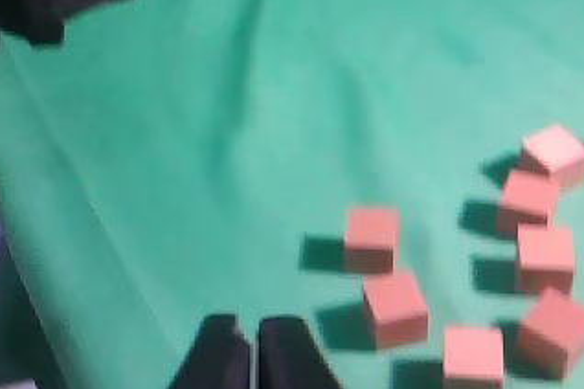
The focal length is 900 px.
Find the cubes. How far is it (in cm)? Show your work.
Location: (546, 255)
Endpoints: (516, 259), (573, 259)
Size in the image = 573 - 516 = 57 px
Real size ≈ 3.0 cm
Distance = focal length * real size / size in the image = 900 * 3.0 / 57 = 47.4 cm
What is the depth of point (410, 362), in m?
0.492
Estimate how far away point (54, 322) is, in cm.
55.2
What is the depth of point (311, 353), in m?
0.100
